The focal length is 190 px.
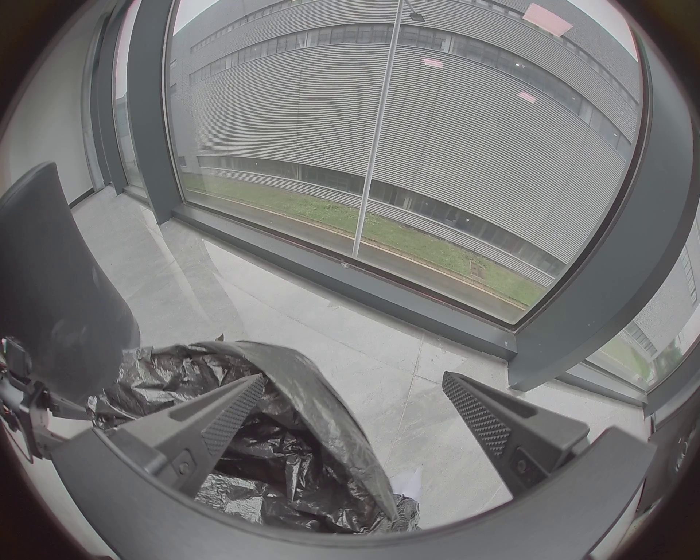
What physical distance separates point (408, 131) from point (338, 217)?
24.9 cm

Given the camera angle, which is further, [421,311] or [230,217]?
[230,217]

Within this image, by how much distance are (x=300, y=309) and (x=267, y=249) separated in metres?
0.214

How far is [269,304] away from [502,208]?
55.1 cm

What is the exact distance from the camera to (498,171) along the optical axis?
255 millimetres

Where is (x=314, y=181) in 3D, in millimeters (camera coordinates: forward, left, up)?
(421, 83, 239)

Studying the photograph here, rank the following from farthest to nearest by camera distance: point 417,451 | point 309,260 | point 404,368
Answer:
point 309,260
point 404,368
point 417,451

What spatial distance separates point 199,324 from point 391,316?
47.4cm

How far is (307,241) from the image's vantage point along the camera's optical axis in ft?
1.802

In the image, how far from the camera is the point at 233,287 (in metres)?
0.459

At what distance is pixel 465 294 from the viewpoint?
0.434 meters

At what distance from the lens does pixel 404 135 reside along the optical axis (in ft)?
0.945

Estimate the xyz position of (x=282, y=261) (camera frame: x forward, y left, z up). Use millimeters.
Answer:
(524, 191, 54)

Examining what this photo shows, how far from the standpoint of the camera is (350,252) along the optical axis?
510 millimetres

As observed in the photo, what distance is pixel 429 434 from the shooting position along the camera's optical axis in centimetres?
28.8

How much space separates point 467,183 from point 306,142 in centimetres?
35.1

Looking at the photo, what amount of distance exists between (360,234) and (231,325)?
0.375 metres

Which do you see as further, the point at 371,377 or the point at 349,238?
the point at 349,238

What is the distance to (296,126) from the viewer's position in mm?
347

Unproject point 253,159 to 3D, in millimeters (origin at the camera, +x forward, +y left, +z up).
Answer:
(443, 269, 341)

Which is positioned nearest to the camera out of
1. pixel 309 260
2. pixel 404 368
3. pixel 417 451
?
pixel 417 451

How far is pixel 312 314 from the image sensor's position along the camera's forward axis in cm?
45.5
